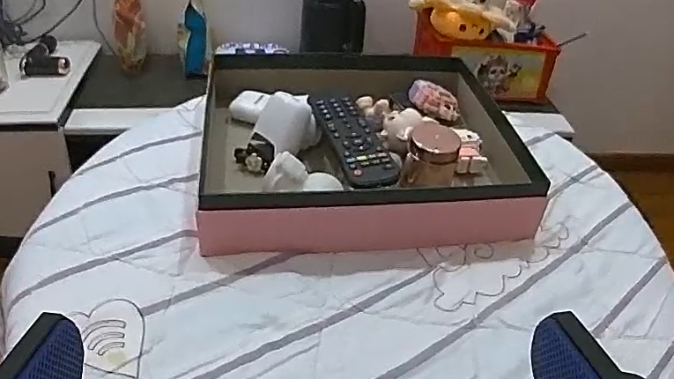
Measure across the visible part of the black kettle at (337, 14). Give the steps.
Physical span ~ 15.2 cm
Edge pixels: (302, 12), (366, 17)
Span in pixels = sqrt((366 - 302)**2 + (17 - 12)**2) = 64 px
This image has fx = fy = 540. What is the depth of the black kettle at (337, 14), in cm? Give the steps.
Distance = focal length * physical span / span in pixels = 540 * 15.2 / 64 = 128.2 cm
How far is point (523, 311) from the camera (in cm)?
36.9
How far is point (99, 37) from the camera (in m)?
1.35
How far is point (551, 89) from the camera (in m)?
1.54
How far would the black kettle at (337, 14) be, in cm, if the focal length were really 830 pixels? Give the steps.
Distance = focal length * physical span / span in pixels = 830 * 15.2 / 64 = 197.1 cm
